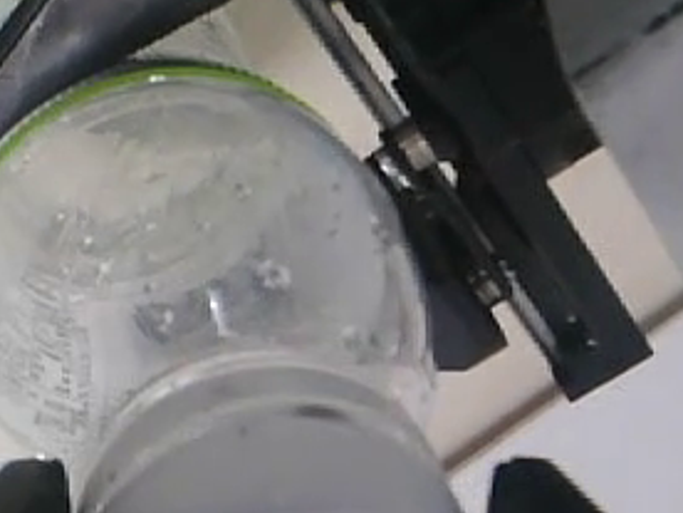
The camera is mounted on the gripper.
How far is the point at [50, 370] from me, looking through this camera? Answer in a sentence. That's 0.161 metres.
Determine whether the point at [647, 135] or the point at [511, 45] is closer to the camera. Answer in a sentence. The point at [647, 135] is nearer.
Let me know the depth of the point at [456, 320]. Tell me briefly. Roughly 0.220 metres from the viewpoint.
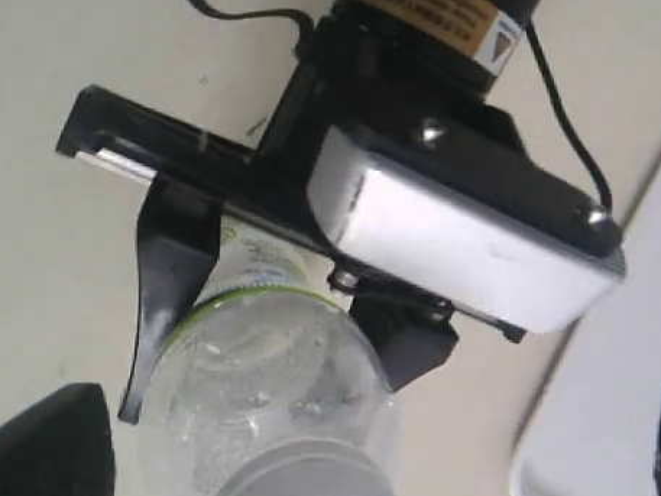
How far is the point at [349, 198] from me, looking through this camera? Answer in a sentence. That's 0.144 metres.
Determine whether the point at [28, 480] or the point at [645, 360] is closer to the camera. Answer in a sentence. The point at [28, 480] is nearer.
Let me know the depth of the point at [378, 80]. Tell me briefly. Roughly 0.173 metres from the viewpoint.
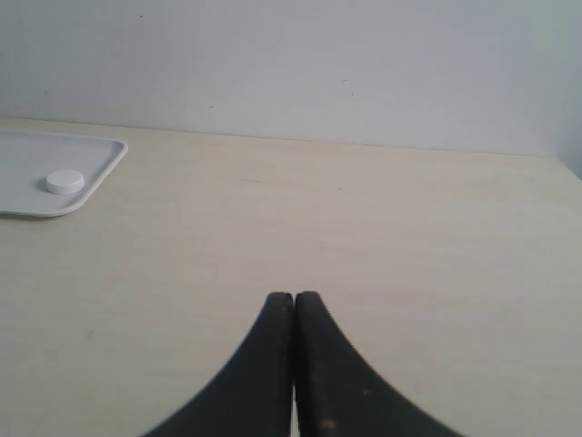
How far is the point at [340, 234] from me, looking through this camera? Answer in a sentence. That's 0.499 metres.
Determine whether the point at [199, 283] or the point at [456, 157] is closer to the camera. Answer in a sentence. The point at [199, 283] is nearer.
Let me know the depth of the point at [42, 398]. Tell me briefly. Roughly 0.311 metres from the viewpoint.
